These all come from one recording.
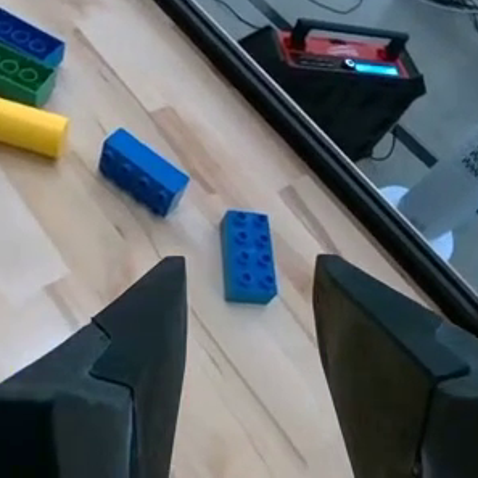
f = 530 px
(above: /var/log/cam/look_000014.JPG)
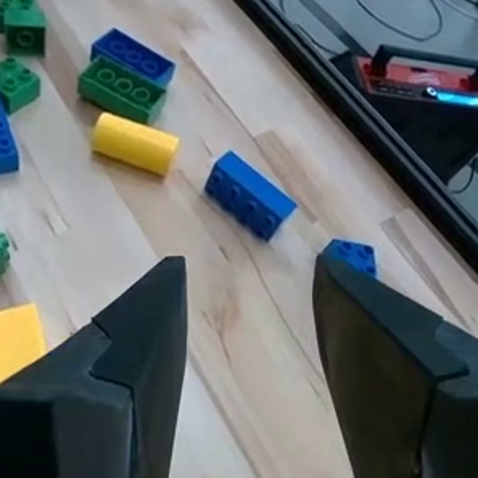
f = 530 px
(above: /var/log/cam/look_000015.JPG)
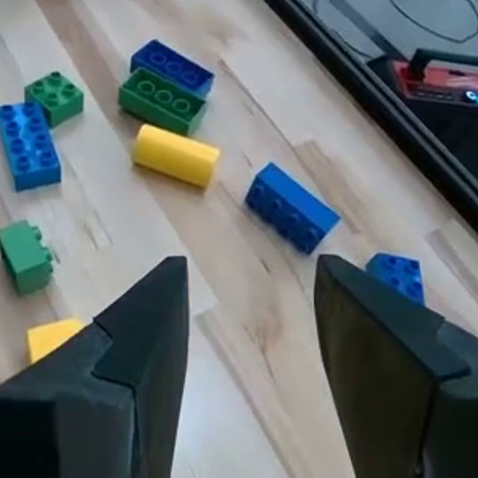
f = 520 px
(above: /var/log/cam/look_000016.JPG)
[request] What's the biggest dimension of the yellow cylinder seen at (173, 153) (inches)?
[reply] approx. 2.4 in
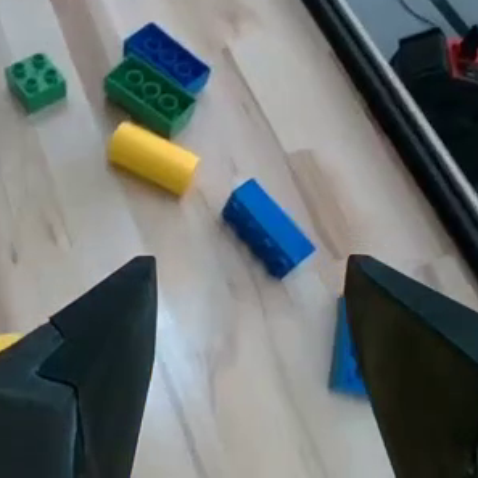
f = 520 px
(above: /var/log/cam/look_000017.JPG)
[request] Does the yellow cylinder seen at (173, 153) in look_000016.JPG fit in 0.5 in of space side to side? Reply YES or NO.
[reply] NO
